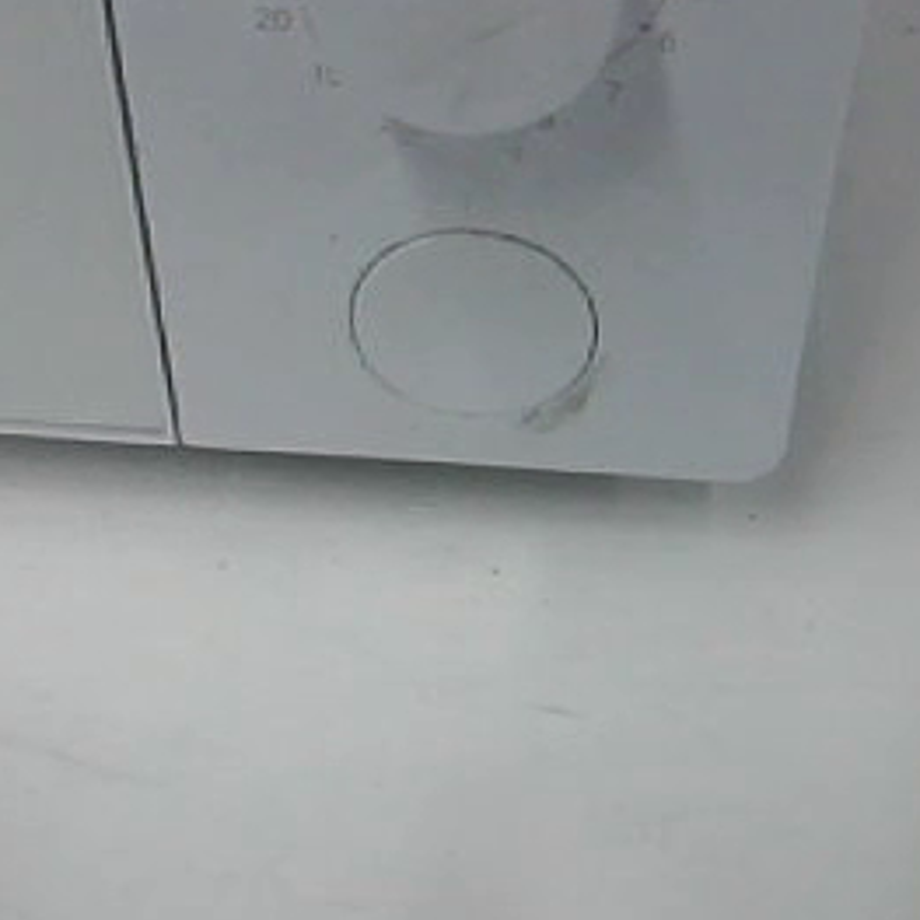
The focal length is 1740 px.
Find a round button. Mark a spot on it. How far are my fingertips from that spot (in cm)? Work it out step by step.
Where the fingertips would meet: at (469, 843), depth ≈ 12.0 cm
Round button: at (470, 323), depth ≈ 24.9 cm
Ahead = object depth − fingertip depth = 24.9 − 12.0 = 12.9 cm
Right of the fingertips ≈ 0.0 cm
Down from the fingertips ≈ -4.1 cm
Total distance = √(ahead² + right² + down²) = √(12.9² + 0.0² + (-4.1)²) = 13.5 cm
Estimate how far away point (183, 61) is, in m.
0.225
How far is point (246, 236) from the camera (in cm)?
24.3
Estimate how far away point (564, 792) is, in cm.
24.5
